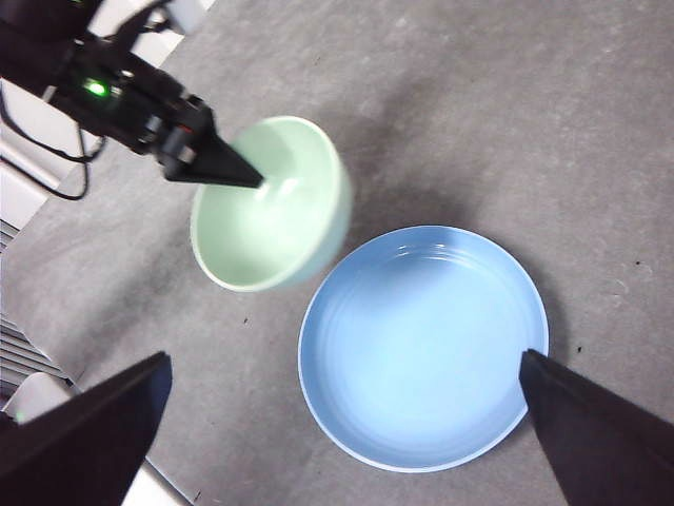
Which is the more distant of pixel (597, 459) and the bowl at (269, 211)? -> bowl at (269, 211)
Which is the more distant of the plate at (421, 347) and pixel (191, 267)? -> pixel (191, 267)
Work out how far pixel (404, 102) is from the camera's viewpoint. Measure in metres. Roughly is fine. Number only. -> 0.54
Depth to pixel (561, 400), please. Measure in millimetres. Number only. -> 101
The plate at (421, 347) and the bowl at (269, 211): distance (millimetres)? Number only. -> 178
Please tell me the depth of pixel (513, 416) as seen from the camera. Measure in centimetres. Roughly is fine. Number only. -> 32
